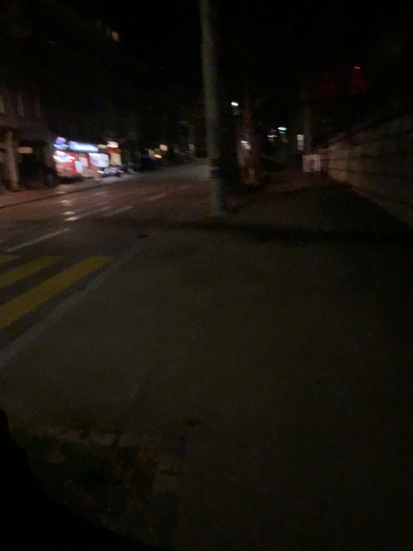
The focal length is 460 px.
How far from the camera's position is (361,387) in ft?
9.53

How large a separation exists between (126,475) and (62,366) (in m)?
1.78

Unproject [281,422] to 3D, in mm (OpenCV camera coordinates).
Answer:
(435, 870, 2627)

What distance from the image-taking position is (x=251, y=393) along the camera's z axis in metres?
2.99

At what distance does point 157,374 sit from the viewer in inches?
134

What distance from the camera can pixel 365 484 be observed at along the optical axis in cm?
206

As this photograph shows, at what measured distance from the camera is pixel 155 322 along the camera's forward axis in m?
4.57

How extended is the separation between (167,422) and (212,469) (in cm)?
54

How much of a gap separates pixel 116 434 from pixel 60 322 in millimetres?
2607

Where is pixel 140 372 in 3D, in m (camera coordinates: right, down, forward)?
(-0.50, 0.78, 3.47)

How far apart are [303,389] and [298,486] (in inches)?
36.5

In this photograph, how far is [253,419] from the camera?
2684mm

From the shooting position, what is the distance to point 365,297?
474 cm

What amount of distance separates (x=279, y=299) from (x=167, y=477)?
9.77ft

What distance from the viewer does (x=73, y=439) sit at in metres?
2.55

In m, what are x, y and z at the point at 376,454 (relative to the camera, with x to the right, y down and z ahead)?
(0.84, 0.91, 2.26)

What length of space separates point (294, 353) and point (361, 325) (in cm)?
81

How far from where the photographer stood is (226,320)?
446 centimetres
